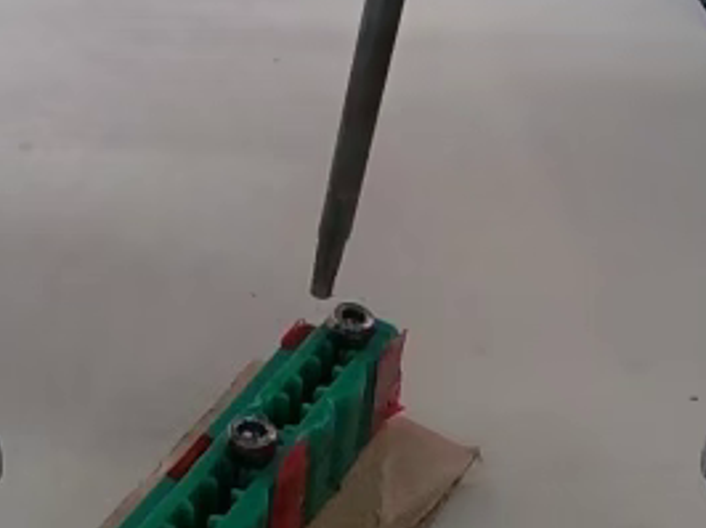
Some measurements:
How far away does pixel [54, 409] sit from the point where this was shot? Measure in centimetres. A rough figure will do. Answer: Pixel [54, 409] sits about 12 cm away.
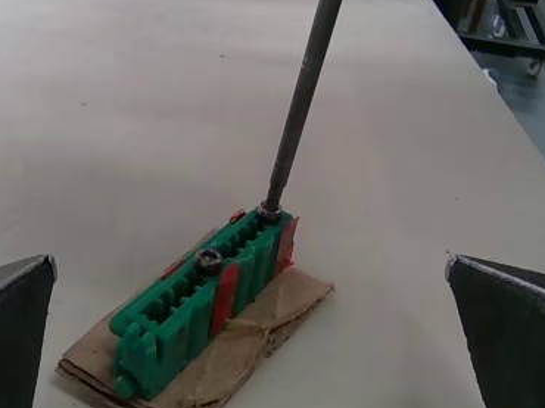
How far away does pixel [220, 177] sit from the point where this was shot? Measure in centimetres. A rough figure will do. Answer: Pixel [220, 177] sits about 15 cm away.
